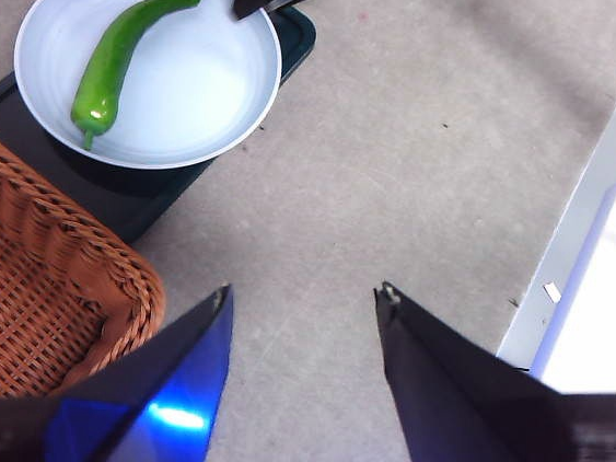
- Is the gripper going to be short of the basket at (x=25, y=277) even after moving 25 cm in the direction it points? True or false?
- False
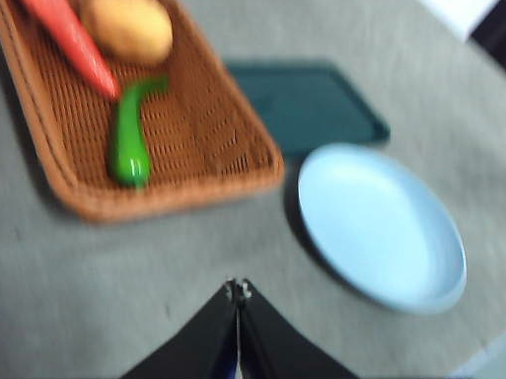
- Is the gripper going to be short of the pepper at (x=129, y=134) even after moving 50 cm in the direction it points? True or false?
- False
